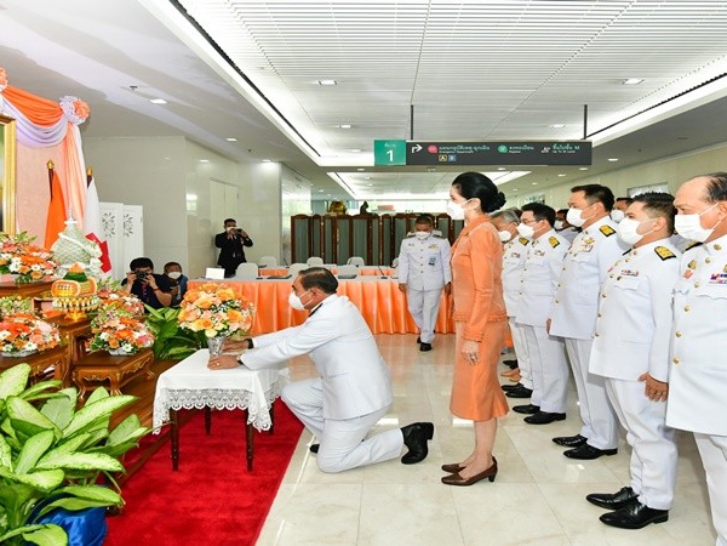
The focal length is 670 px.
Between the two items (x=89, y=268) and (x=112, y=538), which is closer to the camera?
(x=112, y=538)

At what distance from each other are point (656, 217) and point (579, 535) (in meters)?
1.55

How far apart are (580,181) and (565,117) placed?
985 cm

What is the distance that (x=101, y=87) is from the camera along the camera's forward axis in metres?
7.18

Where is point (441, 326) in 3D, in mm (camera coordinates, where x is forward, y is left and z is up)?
(9220, -1090, -750)

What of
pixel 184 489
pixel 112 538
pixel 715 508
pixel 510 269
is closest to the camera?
pixel 715 508

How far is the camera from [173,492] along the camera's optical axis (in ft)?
11.9

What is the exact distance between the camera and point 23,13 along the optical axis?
477cm

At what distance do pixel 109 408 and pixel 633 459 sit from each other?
2618mm

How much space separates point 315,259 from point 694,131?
648 cm

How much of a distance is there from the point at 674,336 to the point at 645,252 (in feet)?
2.40

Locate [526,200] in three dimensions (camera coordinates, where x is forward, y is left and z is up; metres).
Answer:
(28.51, -7.04, 3.11)

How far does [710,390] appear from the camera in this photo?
2397 mm

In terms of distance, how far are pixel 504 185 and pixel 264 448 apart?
19.3 m

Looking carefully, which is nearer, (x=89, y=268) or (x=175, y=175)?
(x=89, y=268)

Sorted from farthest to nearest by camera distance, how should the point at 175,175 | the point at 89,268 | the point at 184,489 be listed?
the point at 175,175 > the point at 89,268 > the point at 184,489

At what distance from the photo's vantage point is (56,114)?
22.4 feet

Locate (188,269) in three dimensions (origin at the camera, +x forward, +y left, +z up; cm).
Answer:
(1132, 295, 5)

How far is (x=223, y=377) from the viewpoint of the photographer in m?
3.79

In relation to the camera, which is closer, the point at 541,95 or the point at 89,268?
the point at 89,268

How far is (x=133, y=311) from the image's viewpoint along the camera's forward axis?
4.69 meters

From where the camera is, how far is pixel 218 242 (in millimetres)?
12276

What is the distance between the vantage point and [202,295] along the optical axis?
3.95 meters
